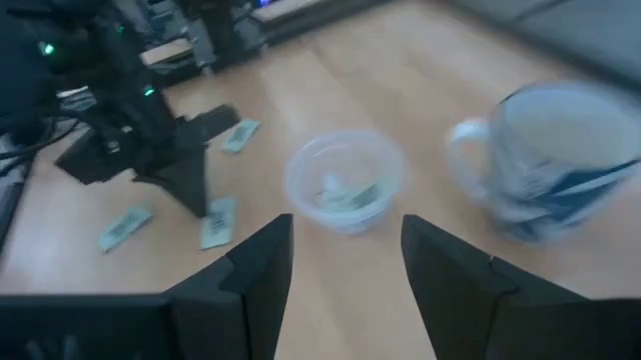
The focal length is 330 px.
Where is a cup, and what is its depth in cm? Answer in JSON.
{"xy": [559, 133], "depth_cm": 21.3}
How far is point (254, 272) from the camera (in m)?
0.065
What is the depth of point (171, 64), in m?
0.588
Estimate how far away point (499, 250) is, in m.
0.272
